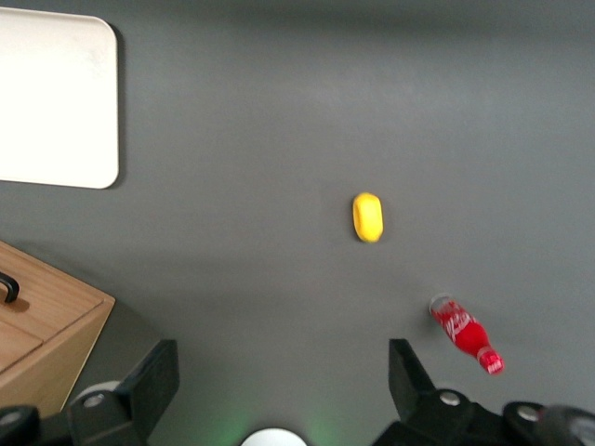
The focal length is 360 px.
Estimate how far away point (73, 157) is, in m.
0.597
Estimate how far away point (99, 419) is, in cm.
8.8
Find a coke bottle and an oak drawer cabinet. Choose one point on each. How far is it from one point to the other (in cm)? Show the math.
Coke bottle: pixel (464, 333), depth ~ 53.4 cm
Oak drawer cabinet: pixel (37, 325), depth ~ 49.8 cm
Offset in the image plane ~ 61.5 cm
Depth offset = 53.4 - 49.8 = 3.6 cm
Distance = sqrt(offset in the image plane**2 + depth offset**2) = sqrt(61.5**2 + 3.6**2) = 61.6 cm
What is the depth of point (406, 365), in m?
0.115
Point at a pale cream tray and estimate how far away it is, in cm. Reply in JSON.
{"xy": [56, 93], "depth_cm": 57.6}
